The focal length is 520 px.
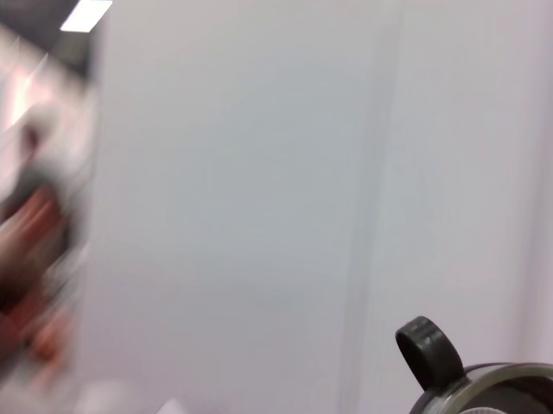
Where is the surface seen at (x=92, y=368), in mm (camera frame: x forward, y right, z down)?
(748, -269, 226)

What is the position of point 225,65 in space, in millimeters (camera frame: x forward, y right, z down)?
(755, -82, -208)

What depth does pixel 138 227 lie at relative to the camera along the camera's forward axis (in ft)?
2.473

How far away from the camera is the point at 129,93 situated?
2.474 ft

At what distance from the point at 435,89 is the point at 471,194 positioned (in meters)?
0.160

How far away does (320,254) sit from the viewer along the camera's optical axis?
76.2 cm

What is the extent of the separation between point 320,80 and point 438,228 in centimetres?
27.6

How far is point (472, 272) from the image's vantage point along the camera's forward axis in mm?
765

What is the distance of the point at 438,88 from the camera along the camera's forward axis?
2.469 ft

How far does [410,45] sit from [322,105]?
150 millimetres

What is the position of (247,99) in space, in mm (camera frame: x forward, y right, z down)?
(757, -50, -160)

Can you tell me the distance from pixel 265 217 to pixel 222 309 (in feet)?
0.481

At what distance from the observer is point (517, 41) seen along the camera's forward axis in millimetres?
746

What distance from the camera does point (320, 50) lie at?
2.474ft

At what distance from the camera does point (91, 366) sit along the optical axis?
74.8 centimetres

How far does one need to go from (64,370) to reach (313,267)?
1.254ft

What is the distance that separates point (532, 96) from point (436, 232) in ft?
0.768

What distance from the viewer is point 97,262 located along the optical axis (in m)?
0.753
